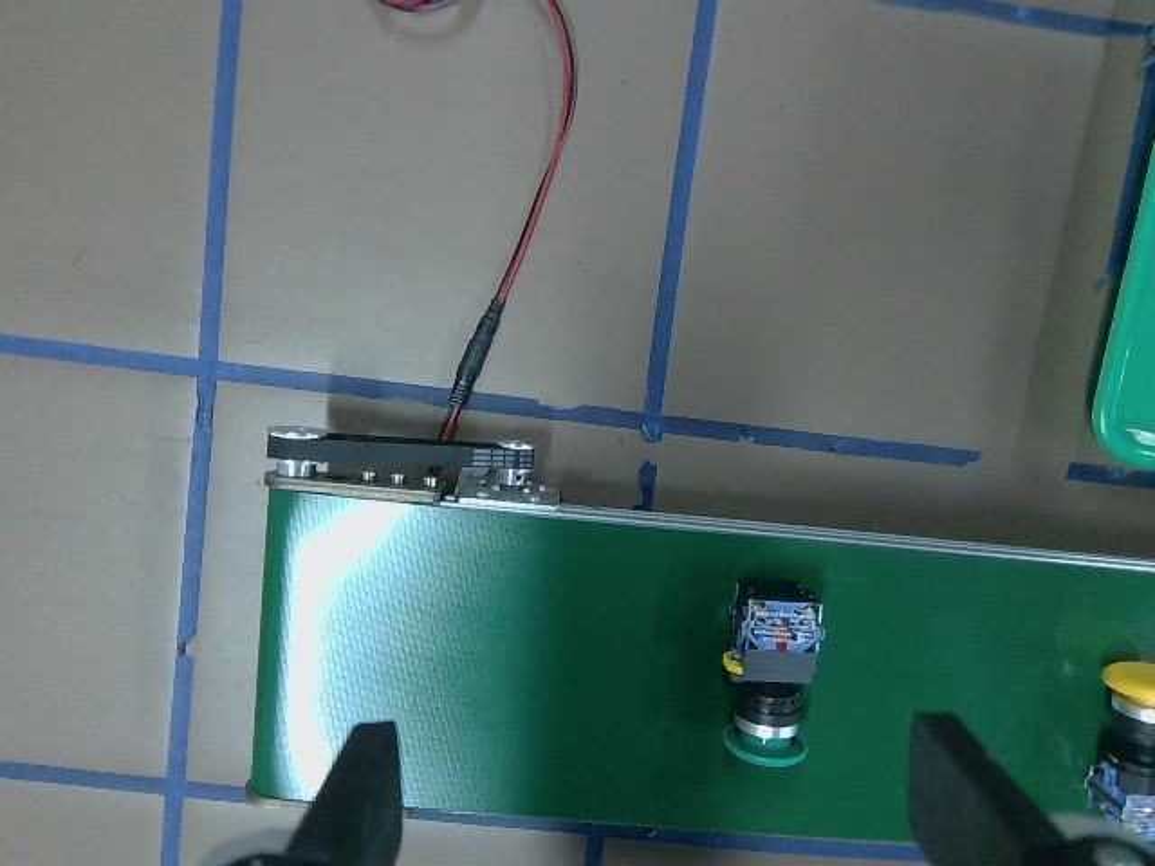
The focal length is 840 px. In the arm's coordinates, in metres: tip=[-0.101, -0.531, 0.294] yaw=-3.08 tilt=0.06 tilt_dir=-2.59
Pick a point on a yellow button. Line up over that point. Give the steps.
Yellow button: at (1128, 677)
Going straight down, the gripper lands at: (586, 519)
Gap right in the image ~ 0.259 m
Gap up in the image ~ -0.084 m
Image right, in the arm's axes = (cos(yaw), sin(yaw)) = (cos(-3.08), sin(-3.08)) = (-0.998, -0.062)
Image up, in the arm's axes = (-sin(yaw), cos(yaw)) = (0.062, -0.998)
Move = gap right * image right + gap up * image up = 0.259 * (-0.998, -0.062) + (-0.084) * (0.062, -0.998) = (-0.264, 0.068) m
Goal = tip + move = (-0.101, -0.531) + (-0.264, 0.068) = (-0.365, -0.463) m
Length of the move = sqrt((-0.264)**2 + 0.068**2) = 0.273 m
Already lined up (within 0.02 m)? 0.273 >= 0.02, so no
